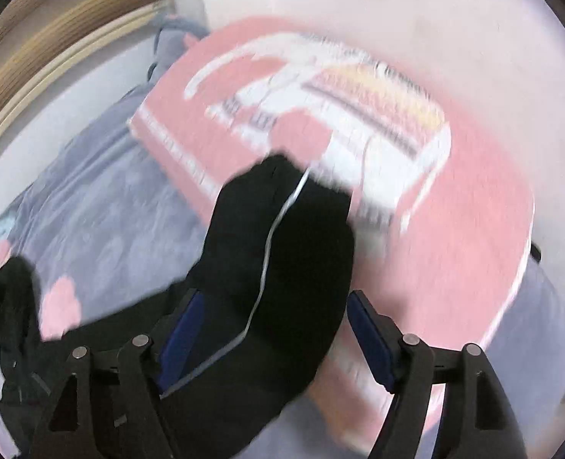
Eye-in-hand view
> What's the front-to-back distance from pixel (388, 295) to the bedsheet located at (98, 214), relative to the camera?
0.185 meters
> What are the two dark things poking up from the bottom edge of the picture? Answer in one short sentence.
They are the fingers of the gripper.
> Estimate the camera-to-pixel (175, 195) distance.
0.375 meters
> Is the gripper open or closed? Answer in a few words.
It is open.
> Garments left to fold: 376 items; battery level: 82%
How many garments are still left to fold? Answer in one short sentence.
There are 376 items left to fold.
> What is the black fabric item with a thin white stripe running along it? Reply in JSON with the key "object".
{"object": "sleeve of a garment"}
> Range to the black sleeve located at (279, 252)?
0.231 meters
